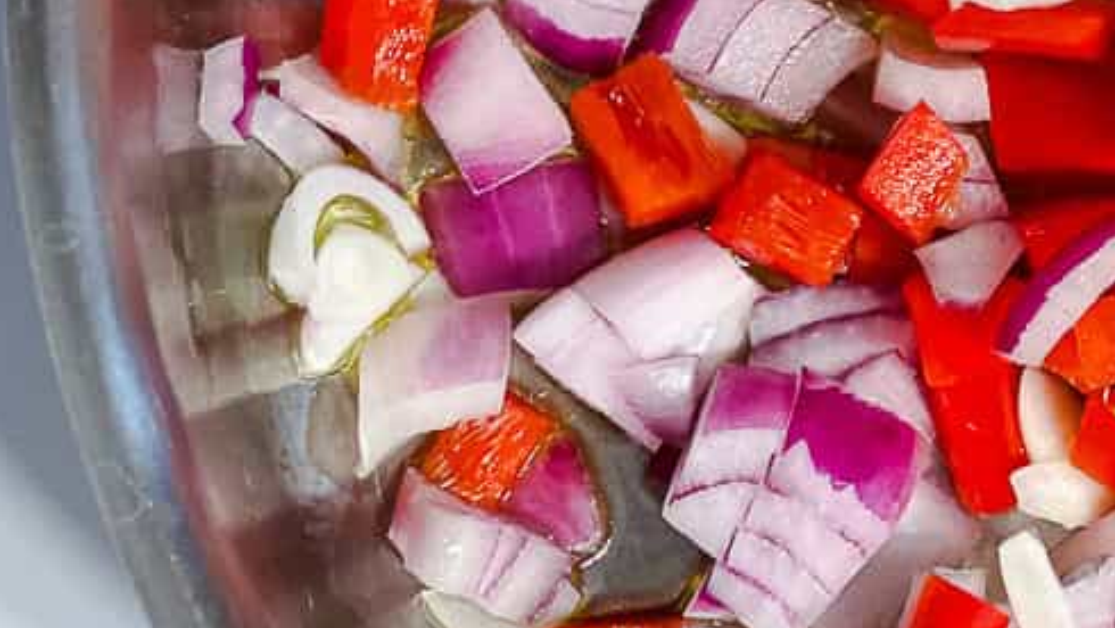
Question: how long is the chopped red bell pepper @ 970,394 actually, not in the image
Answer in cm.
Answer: 2.4 centimeters.

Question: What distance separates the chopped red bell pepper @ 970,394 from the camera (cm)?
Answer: 31.4 centimeters.

